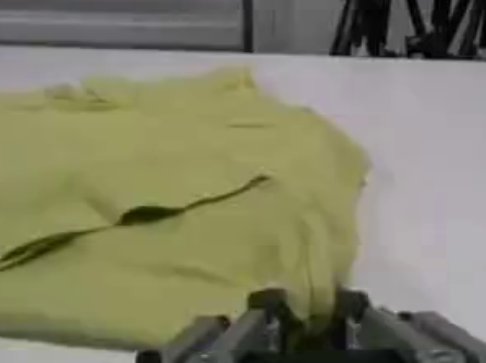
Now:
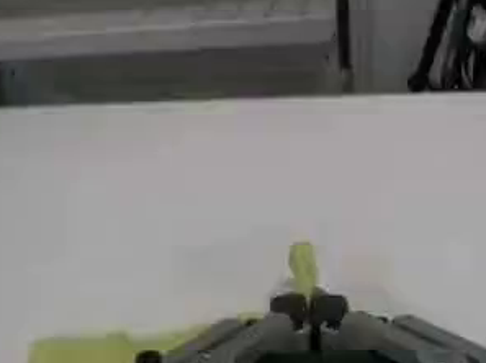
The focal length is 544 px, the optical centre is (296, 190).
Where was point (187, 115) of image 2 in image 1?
[117, 58]
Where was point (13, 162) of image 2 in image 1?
out of view
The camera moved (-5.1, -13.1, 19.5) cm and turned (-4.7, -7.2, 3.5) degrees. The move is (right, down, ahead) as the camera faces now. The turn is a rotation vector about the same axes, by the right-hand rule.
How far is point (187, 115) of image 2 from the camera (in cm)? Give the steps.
Same point in image 1: (117, 58)
Lens distortion: small
Without the rotation = (117, 58) rotated by (4.7, 7.2, -3.5) degrees = (178, 24)
Disparity in y = 24 - 115 = -91 px
Pixels from centre = 24 - 190 = -166 px
Depth = (focal length × move down - pixels from centre × move ahead) / disparity = (544 × (-13.1) - (-166) × 19.5) / (-91) = (-7126.4 - (-3237)) / (-91) = -3889.4 / (-91) = 42.7 cm
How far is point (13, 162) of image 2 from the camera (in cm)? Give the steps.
Same point in image 1: out of view, so can't triangulate
Depth by eye ≈ 38.5 cm
